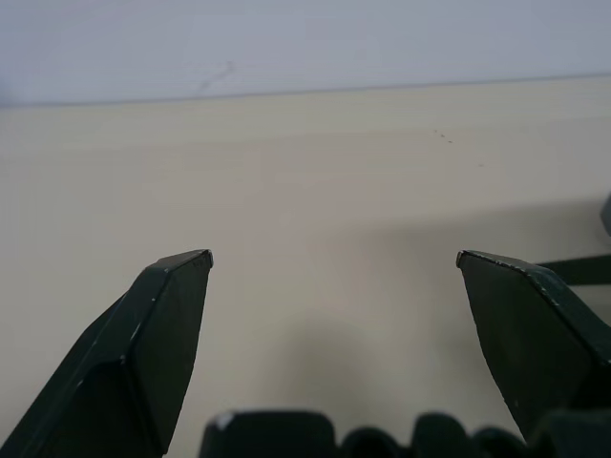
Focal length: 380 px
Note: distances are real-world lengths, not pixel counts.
Prompt: Based on this photo, what's the distance between the point at x=152, y=425 and the point at x=220, y=85? Use a full sentence.
Response: The actual distance between the point at x=152, y=425 and the point at x=220, y=85 is close to 0.430m.

Prompt: The point at x=220, y=85 further away than the point at x=152, y=425? Answer yes or no.
Response: yes

Prompt: Assess if the point at x=573, y=360 is at a larger distance from the camera than the point at x=191, y=343. Answer yes or no.
Response: no

Prompt: Along the viewing direction, how far away is the point at x=216, y=80? Use a full sentence.
Response: The scene depth at the point at x=216, y=80 is 0.434m.

Prompt: Camera distance of the point at x=566, y=355? Use a full sentence.
Response: The point at x=566, y=355 has a depth from the camera of 0.063m.

Prompt: Guess how far the point at x=516, y=287 is from the lens. Use a full sentence.
Response: In camera coordinates, the point at x=516, y=287 has a depth of 0.076m.

